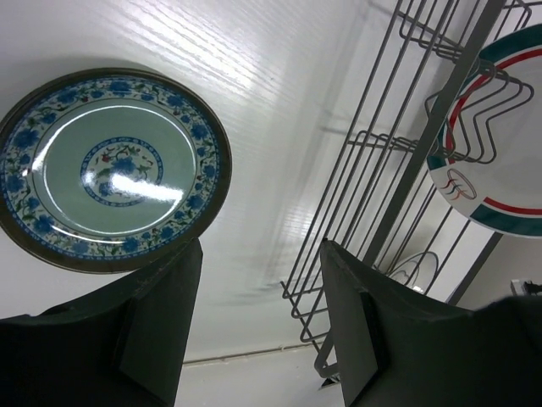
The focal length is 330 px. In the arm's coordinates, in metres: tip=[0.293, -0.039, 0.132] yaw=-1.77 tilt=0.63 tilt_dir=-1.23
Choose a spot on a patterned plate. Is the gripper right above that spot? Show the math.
Patterned plate: at (115, 170)
Where the gripper would land: (169, 150)
Error right in the picture ≈ -0.039 m
Error up in the picture ≈ -0.006 m
Picture right, in the arm's axes = (cos(yaw), sin(yaw)) = (cos(-1.77), sin(-1.77)) = (-0.198, -0.980)
Picture up, in the arm's axes = (-sin(yaw), cos(yaw)) = (0.980, -0.198)
Move = error right · picture right + error up · picture up = -0.039 · (-0.198, -0.980) + (-0.006) · (0.980, -0.198) = (0.002, 0.039) m
Goal = tip + move = (0.293, -0.039) + (0.002, 0.039) = (0.295, 0.000) m
Length of the move = √(0.002² + 0.039²) = 0.039 m
Lined up (within 0.02 m)? 0.039 ≥ 0.02, so no
